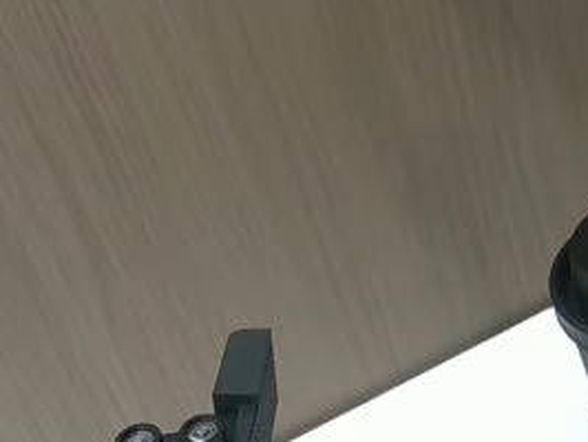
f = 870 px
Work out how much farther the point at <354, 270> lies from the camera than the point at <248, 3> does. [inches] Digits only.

2.2

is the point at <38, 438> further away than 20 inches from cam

no

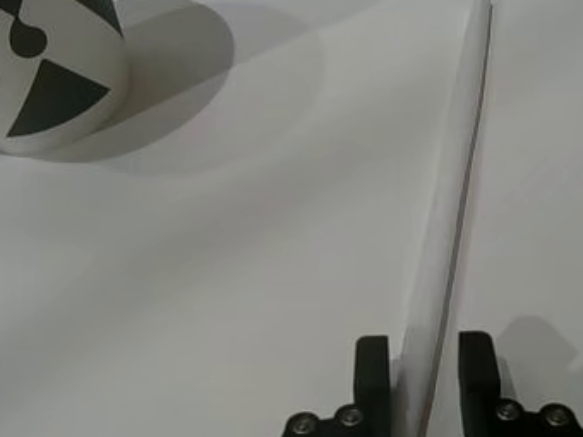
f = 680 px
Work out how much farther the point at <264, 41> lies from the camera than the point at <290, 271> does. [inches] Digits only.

2.6

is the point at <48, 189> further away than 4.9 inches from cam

yes

